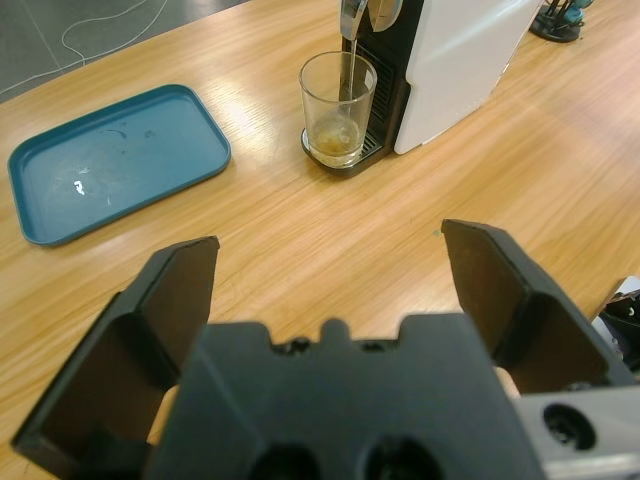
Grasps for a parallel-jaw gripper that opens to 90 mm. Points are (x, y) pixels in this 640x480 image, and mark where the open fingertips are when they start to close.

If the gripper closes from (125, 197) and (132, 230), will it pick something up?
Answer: Yes

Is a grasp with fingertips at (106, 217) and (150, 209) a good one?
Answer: No

